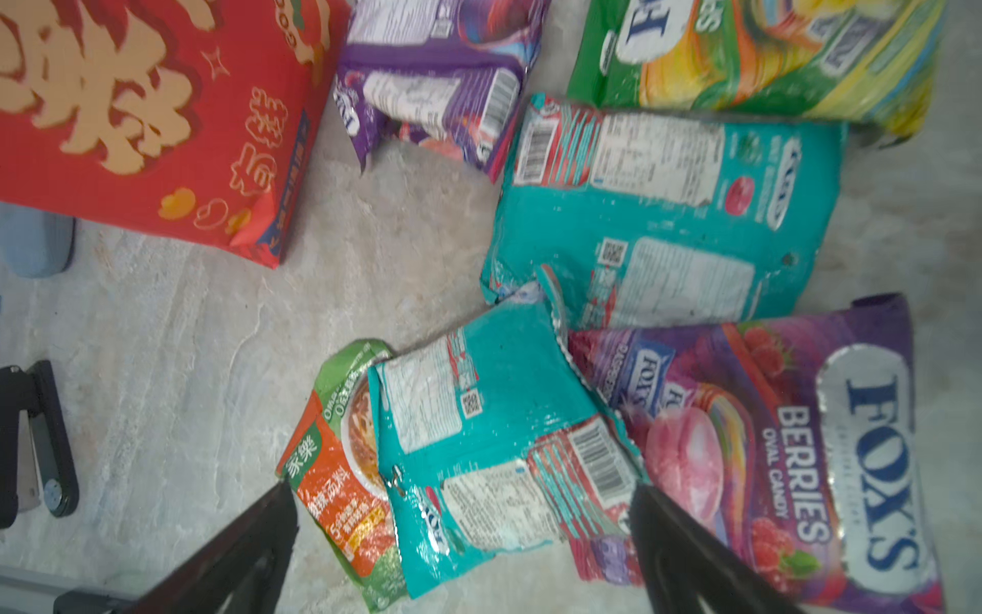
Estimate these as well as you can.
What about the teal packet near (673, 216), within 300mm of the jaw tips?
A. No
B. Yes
B
